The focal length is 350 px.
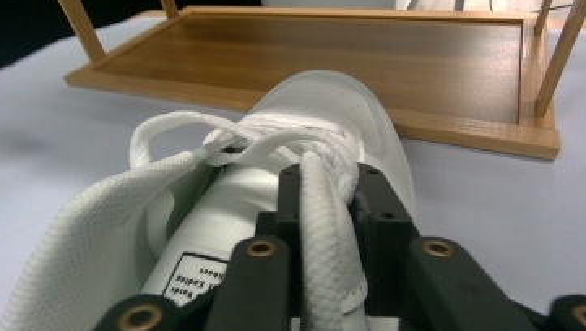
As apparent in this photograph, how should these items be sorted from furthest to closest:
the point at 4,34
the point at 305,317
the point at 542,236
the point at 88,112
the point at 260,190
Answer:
the point at 4,34 → the point at 88,112 → the point at 542,236 → the point at 260,190 → the point at 305,317

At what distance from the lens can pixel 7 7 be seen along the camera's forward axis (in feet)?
3.378

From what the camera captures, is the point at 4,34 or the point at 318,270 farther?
the point at 4,34

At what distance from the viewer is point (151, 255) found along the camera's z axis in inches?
4.66

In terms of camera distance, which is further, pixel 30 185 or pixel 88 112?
pixel 88 112

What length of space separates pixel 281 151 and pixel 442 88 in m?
0.199

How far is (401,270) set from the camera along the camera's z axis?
7.5 cm

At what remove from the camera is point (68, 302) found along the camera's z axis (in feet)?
0.274

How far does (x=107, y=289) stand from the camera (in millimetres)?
92

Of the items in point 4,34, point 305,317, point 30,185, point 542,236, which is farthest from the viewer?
point 4,34

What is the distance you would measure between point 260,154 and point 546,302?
0.470ft

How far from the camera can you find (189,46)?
427 mm

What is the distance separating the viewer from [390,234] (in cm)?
7.6

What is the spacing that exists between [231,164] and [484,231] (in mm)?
139

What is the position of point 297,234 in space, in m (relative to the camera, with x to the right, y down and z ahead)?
(0.001, 0.016, 0.080)

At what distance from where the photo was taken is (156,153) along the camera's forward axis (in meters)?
0.281

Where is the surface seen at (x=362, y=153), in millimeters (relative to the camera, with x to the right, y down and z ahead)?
(30, -5, 152)

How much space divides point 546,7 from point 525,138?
0.576 feet

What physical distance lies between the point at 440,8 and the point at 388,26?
80.87 inches

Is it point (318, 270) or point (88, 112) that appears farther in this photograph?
point (88, 112)

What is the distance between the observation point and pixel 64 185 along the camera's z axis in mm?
267

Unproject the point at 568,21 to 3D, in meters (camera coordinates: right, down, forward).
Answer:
(0.158, -0.082, 0.199)

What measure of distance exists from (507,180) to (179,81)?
11.62 inches
